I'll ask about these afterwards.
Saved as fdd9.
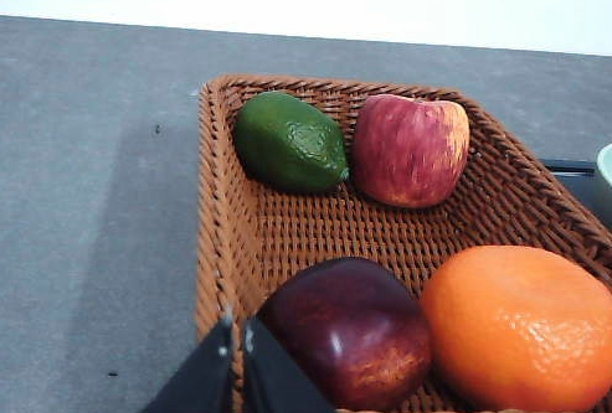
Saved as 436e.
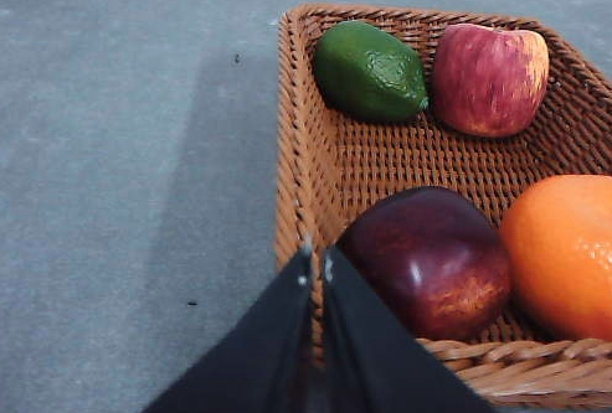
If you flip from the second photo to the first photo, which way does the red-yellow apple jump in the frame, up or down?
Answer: down
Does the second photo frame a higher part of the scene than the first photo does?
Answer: no
